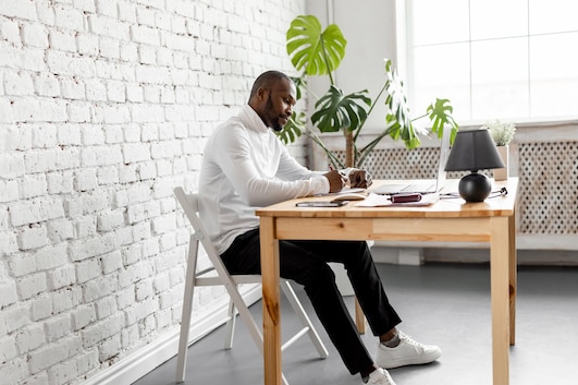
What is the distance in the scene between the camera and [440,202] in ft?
7.46

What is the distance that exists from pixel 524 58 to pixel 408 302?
2051 millimetres

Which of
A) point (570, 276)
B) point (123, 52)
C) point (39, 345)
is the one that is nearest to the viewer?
point (39, 345)

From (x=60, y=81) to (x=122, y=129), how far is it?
41cm

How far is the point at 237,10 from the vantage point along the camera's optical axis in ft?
12.7

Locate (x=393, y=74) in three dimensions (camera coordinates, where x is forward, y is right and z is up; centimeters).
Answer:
(399, 61, 68)

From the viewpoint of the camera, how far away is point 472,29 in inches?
192

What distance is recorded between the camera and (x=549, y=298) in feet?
12.5

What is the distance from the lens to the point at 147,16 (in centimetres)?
299

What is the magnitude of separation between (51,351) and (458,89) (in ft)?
11.5

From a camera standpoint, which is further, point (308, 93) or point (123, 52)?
point (308, 93)

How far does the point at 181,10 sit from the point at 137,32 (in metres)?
0.41

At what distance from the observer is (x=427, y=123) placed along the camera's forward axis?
4.87 m

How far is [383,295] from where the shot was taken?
9.11 ft

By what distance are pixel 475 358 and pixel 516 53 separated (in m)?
2.65

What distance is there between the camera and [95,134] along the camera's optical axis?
8.67 feet

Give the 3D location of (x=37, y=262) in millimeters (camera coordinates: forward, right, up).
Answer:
(2340, -858, -238)

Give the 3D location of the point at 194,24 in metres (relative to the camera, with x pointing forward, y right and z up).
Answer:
(3.39, -0.47, 0.83)

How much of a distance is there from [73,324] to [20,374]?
0.30m

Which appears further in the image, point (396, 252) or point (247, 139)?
point (396, 252)

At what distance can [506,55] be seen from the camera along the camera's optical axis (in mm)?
4812

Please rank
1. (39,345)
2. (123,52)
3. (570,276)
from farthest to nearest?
(570,276)
(123,52)
(39,345)
